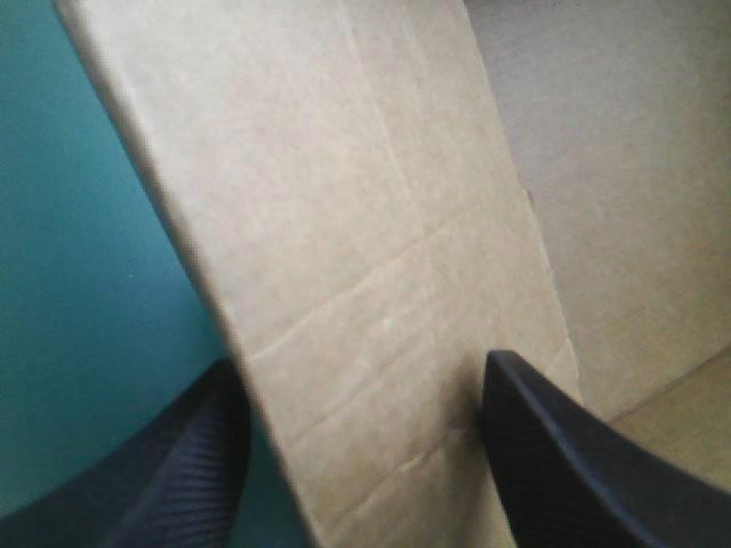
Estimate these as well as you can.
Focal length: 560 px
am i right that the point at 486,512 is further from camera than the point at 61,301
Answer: no
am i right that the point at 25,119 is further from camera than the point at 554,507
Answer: yes
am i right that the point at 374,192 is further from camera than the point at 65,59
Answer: no
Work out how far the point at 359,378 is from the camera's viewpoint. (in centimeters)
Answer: 10.0
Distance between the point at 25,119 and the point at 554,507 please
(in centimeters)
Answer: 29.0
